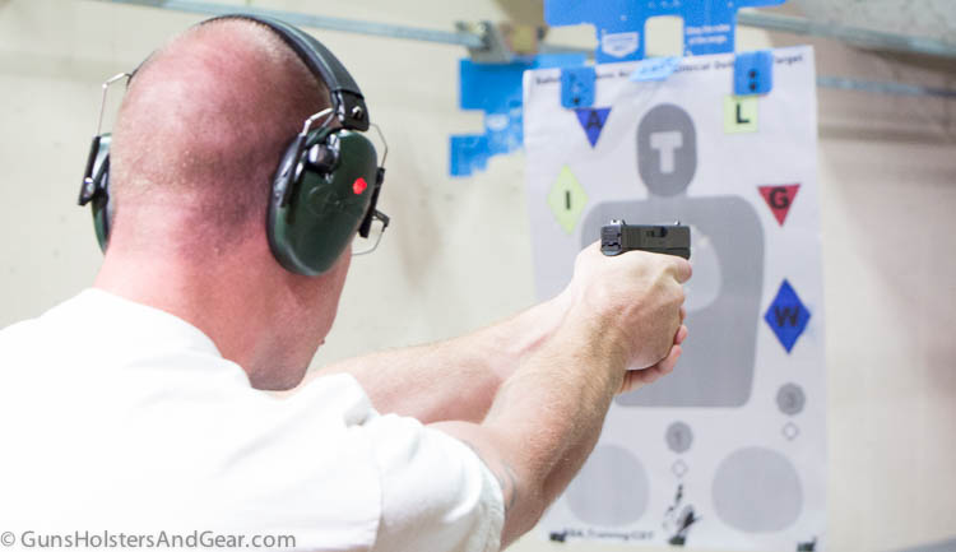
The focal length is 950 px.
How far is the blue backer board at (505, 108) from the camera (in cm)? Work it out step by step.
Opposite edges: (459, 61), (585, 60)
Real size ≈ 28.4 cm
Size in pixels = sqrt((585 - 459)^2 + (61 - 60)^2) = 126 px
Distance = focal length * real size / size in pixels = 950 * 28.4 / 126 = 214.1 cm
